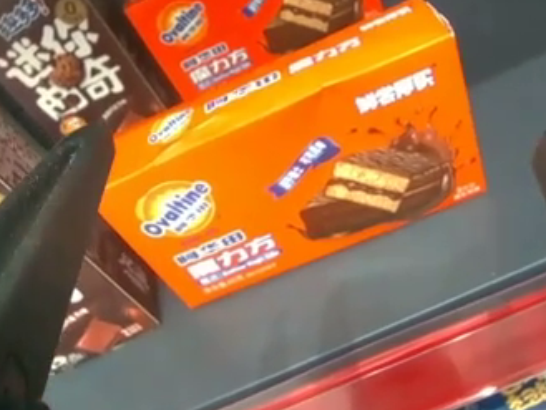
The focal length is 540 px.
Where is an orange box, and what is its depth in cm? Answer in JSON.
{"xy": [301, 161], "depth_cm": 24.9}
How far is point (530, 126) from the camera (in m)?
0.302
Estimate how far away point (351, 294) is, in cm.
27.4
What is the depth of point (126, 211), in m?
0.249
